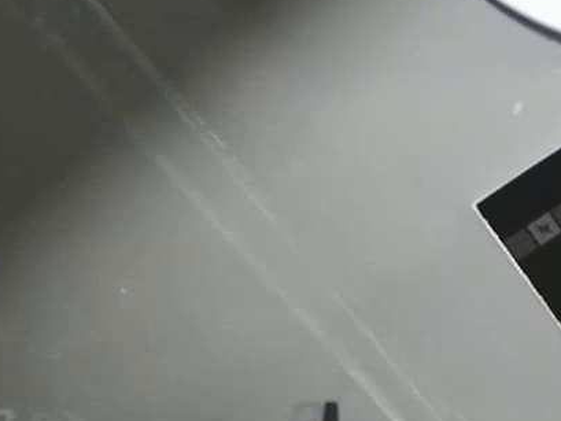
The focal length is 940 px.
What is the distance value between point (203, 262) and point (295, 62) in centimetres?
6.3

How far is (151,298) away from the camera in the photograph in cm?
27.9

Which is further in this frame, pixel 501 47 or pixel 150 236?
pixel 150 236

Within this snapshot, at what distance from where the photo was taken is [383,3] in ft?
0.799

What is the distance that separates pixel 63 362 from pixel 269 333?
64 millimetres

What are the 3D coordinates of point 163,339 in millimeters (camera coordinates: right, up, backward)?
(-34, -39, -283)

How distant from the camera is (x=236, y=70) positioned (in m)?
0.255

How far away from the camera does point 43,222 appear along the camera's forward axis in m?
0.277

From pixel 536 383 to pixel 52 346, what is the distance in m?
0.145

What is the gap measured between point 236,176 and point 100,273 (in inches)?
1.99

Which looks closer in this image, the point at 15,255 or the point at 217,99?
the point at 217,99

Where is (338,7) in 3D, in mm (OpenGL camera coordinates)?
(15, 51, -246)

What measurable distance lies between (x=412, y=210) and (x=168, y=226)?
6.9 centimetres

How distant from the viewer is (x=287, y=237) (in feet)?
0.876

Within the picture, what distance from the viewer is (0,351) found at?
29.2 cm

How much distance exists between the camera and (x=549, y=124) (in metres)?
0.245

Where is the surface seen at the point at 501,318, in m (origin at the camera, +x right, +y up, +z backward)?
(0.064, -0.031, -0.264)

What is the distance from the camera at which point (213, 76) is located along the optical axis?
256 mm

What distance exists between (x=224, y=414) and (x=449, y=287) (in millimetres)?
81

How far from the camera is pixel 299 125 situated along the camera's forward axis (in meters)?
0.257
